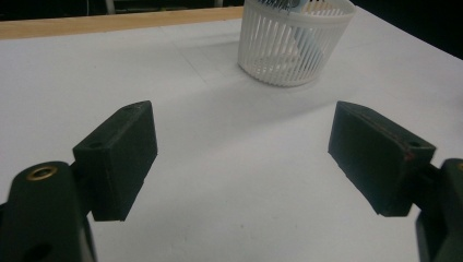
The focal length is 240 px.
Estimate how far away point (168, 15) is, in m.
0.443
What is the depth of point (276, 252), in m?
0.168
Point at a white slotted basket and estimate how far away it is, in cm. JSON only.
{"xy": [288, 39], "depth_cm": 25.8}
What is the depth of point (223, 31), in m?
0.396
